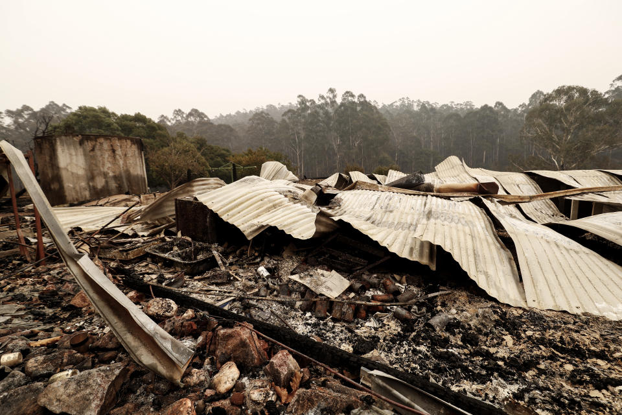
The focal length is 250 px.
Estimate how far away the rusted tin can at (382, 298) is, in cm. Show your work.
Edge pixels: (371, 298), (394, 298)
Real span ~ 24.2 cm
Apparent span = 394 - 371 = 23 px
Depth = focal length * real span / apparent span = 250 * 24.2 / 23 = 263.0 cm
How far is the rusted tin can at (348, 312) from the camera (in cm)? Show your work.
Edge pixels: (348, 304), (348, 322)
Real span ~ 17.2 cm
Apparent span = 322 - 304 = 18 px
Depth = focal length * real span / apparent span = 250 * 17.2 / 18 = 238.9 cm
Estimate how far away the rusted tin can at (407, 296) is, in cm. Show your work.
Edge pixels: (397, 301), (415, 292)
Real span ~ 21.3 cm
Apparent span = sqrt((415 - 397)**2 + (301 - 292)**2) = 20 px
Depth = focal length * real span / apparent span = 250 * 21.3 / 20 = 266.2 cm
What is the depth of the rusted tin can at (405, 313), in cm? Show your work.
Edge pixels: (394, 308), (414, 319)
Real span ~ 21.7 cm
Apparent span = sqrt((414 - 394)**2 + (319 - 308)**2) = 23 px
Depth = focal length * real span / apparent span = 250 * 21.7 / 23 = 235.9 cm
